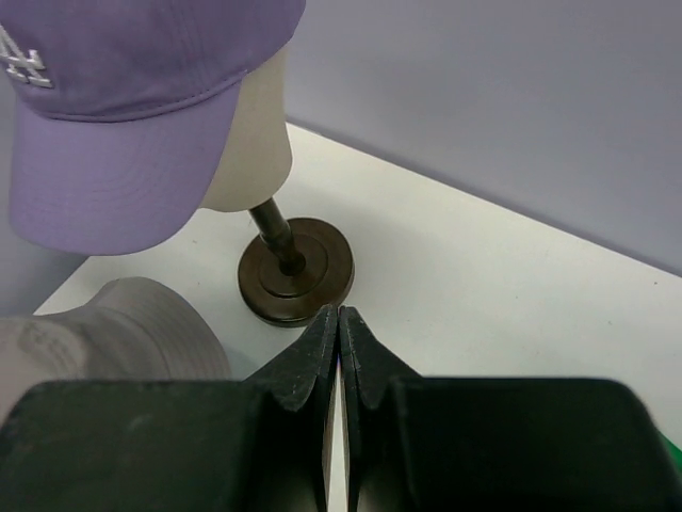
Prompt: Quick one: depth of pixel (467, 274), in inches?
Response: I'd say 20.5 inches.

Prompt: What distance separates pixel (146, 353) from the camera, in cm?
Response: I'd say 32.6 centimetres.

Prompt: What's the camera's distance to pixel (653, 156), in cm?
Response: I'd say 38.9 centimetres.

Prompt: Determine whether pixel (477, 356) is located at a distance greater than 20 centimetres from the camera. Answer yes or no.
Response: yes

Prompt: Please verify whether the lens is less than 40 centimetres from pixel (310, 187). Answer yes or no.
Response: no

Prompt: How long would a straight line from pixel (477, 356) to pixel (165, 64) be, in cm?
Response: approx 41.2 centimetres

